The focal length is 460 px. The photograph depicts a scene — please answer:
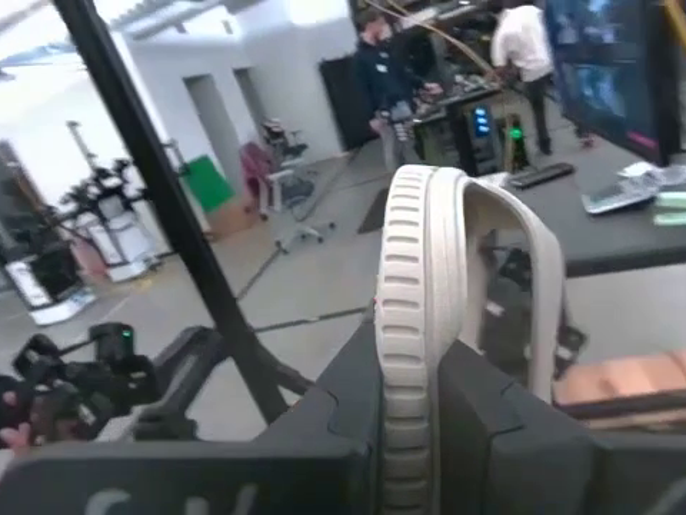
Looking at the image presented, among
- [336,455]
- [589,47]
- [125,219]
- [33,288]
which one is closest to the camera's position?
[336,455]

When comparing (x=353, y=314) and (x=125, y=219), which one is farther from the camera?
(x=125, y=219)

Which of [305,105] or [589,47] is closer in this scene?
[589,47]

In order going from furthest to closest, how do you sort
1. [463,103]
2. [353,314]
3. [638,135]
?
[463,103]
[353,314]
[638,135]

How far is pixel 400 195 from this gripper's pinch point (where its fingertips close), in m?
0.034

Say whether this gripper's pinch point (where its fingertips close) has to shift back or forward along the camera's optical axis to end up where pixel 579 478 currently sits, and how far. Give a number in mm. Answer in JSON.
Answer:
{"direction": "back", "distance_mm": 65}

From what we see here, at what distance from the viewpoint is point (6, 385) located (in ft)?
2.046

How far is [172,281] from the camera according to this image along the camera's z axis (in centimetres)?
510.7

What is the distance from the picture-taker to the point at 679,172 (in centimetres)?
93.5

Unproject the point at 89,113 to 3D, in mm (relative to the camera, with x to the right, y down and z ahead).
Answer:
(-2726, -1547, 5059)

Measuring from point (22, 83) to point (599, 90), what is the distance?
559.2 cm

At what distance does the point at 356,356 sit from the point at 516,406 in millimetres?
30

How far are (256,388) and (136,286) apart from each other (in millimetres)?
5107

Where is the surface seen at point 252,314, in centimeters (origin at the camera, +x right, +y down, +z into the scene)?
(-70.3, 44.0, 364.1)

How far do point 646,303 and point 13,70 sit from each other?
5711 mm

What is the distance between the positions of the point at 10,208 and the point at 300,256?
3.141 meters

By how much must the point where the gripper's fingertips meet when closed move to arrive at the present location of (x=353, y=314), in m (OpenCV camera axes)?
(0.061, 0.357, 2.989)

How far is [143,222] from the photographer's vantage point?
563.0cm

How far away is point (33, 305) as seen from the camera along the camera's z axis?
4874 millimetres

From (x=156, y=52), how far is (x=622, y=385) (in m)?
5.818

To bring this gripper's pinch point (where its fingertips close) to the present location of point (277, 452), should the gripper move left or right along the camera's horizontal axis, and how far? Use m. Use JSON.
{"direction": "left", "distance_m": 0.019}

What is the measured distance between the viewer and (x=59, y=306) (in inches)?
194.16

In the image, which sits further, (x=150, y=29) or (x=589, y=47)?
(x=150, y=29)

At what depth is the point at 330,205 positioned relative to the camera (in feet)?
18.008

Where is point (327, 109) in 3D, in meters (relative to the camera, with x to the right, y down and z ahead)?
(-0.187, -1.904, 5.994)

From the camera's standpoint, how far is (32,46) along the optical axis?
4.502 meters

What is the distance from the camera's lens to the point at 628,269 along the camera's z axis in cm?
81.9
